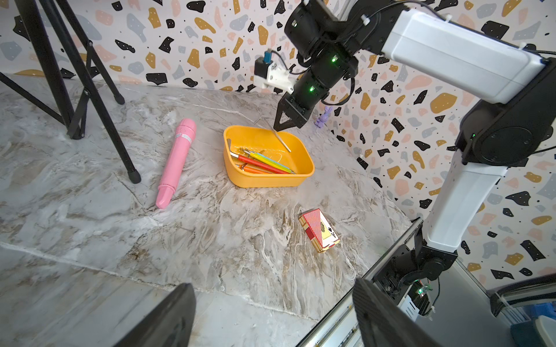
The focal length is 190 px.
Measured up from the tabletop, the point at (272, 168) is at 18 millimeters.
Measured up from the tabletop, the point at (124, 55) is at 60 millimeters.
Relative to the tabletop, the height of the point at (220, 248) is 0 millimeters.
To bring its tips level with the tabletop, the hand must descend 278 millimeters.
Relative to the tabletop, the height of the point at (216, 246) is 0 millimeters.
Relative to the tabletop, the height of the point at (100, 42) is 80 millimeters.
